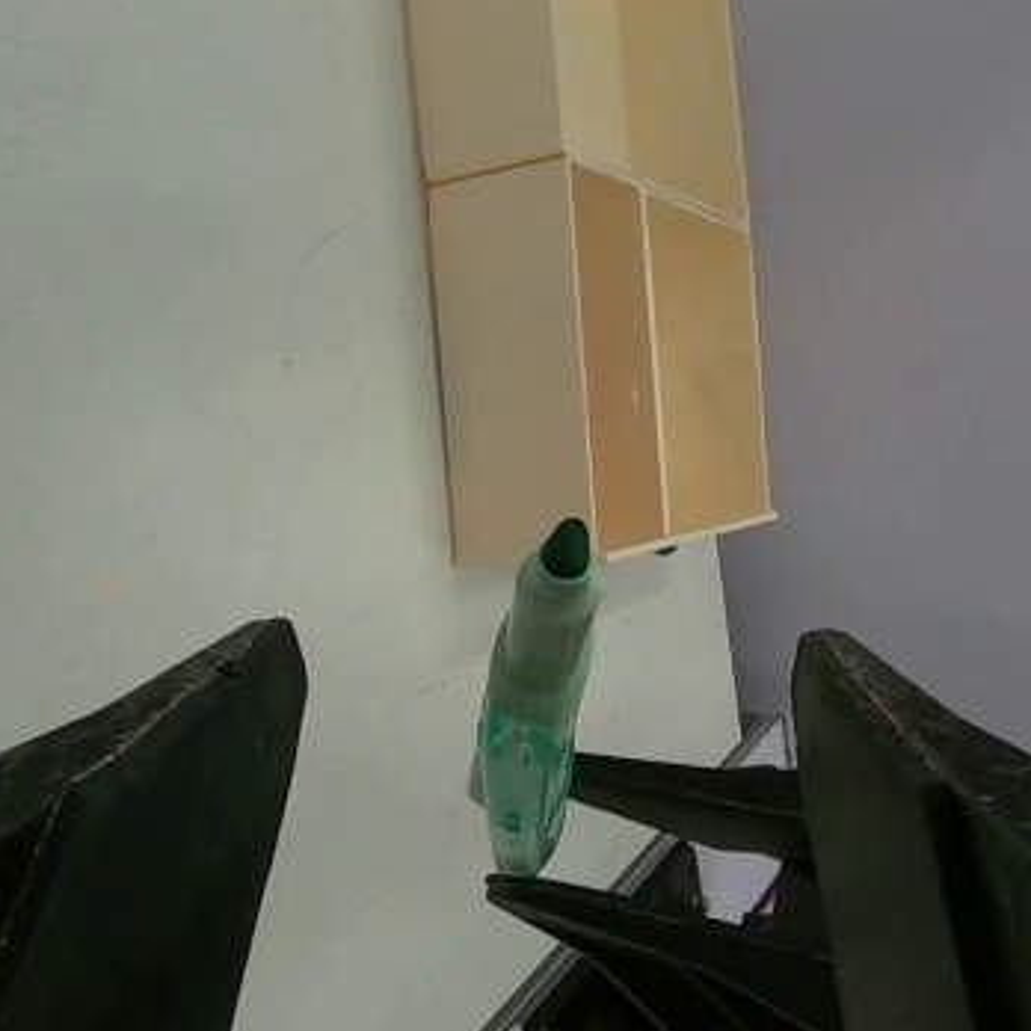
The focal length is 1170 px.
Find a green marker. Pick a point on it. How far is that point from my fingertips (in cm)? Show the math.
Where the fingertips would meet: at (543, 651), depth ≈ 14.9 cm
Green marker: at (537, 665), depth ≈ 16.0 cm
Forward = object depth - fingertip depth = 16.0 - 14.9 = 1.1 cm
Right of the fingertips ≈ -0.1 cm
Down from the fingertips ≈ 0.3 cm
Distance = √(forward² + right² + down²) = √(1.1² + (-0.1)² + 0.3²) = 1.1 cm
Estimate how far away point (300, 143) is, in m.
0.434
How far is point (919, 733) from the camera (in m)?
0.104
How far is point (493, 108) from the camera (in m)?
0.481
